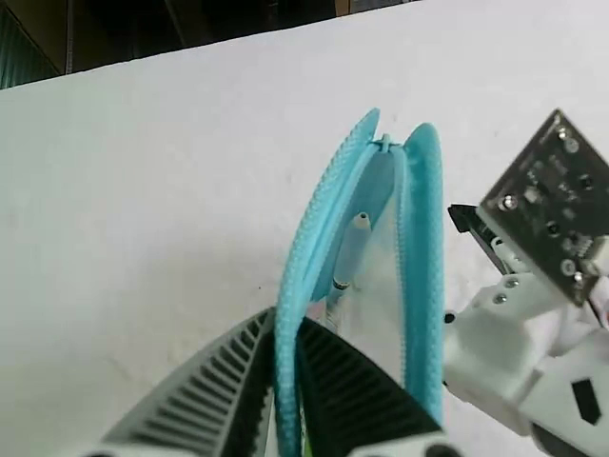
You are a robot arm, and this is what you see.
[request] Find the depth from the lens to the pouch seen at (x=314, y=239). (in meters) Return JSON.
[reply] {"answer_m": 0.126}
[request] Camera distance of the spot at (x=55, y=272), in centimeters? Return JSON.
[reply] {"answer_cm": 35.7}
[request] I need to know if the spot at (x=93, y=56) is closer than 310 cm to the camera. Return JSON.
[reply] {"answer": true}
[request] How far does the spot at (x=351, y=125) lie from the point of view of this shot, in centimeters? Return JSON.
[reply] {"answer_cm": 40.2}
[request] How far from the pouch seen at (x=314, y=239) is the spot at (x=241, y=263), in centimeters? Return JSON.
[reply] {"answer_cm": 22.9}
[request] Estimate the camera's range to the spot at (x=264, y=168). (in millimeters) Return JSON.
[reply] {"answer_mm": 388}
